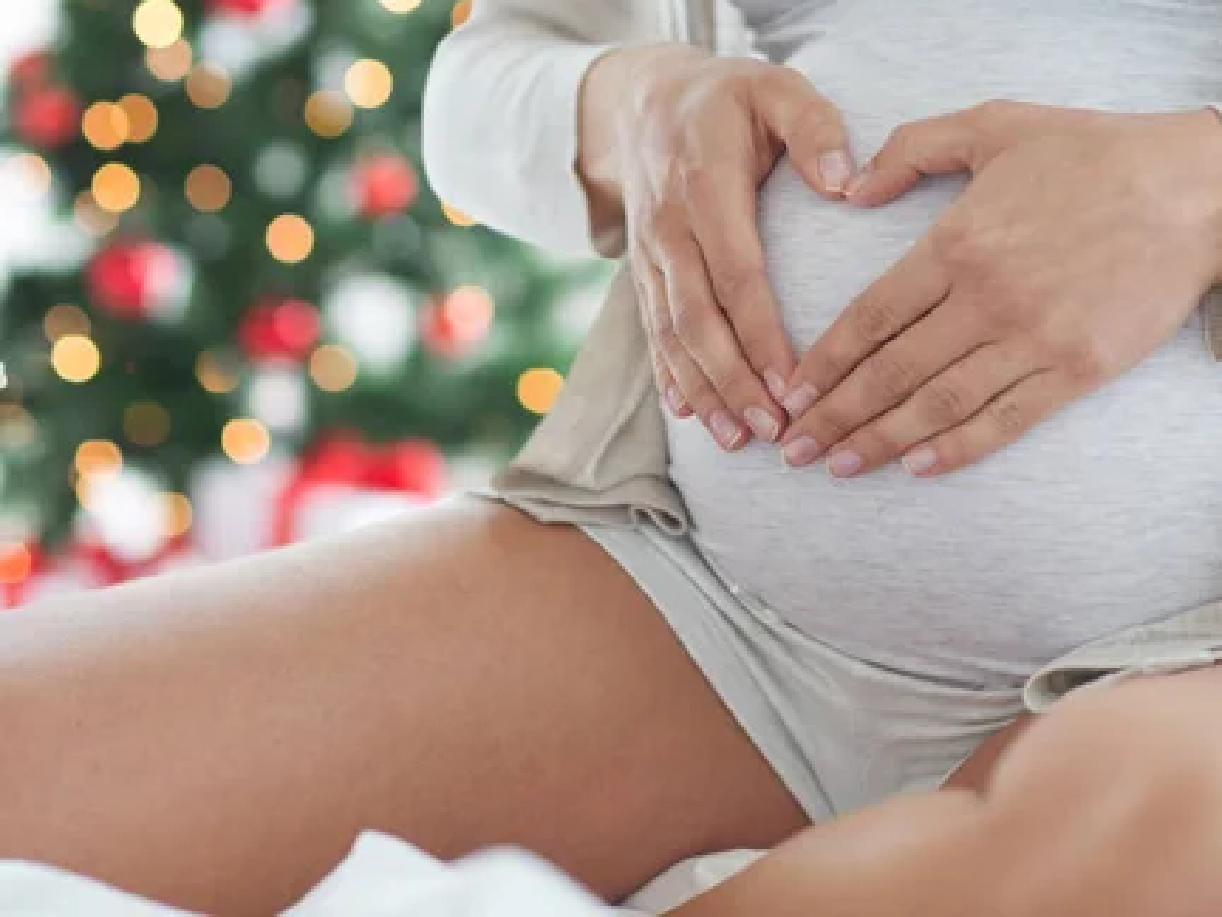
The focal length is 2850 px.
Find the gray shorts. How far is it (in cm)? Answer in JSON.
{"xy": [810, 686], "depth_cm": 118.2}
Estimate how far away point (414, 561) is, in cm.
119.0
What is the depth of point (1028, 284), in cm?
109.3
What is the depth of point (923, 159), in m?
1.127
